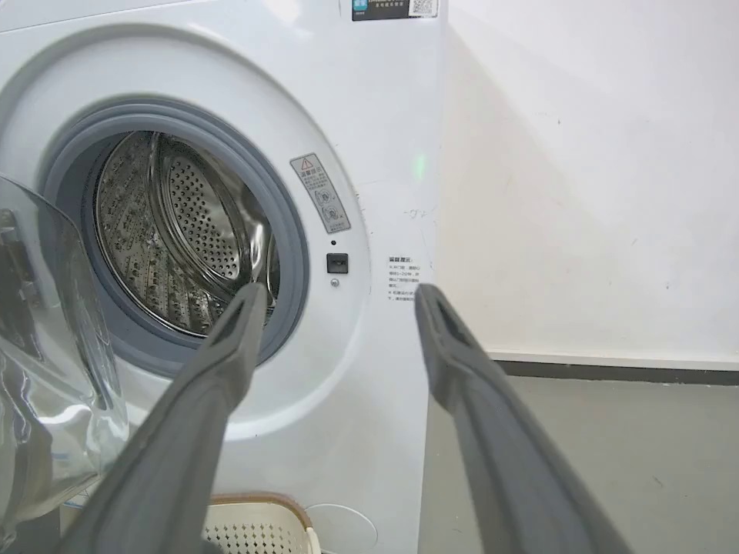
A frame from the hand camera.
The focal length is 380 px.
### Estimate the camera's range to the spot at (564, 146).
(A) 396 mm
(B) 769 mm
B

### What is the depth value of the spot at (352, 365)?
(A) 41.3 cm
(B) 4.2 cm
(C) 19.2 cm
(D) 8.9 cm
A

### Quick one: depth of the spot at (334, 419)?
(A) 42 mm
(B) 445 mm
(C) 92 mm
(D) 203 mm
B

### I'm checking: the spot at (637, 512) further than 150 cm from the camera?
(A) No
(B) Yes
A

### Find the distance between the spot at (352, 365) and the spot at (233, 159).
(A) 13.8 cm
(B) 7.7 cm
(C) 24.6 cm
C

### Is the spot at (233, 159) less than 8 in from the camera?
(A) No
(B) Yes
A

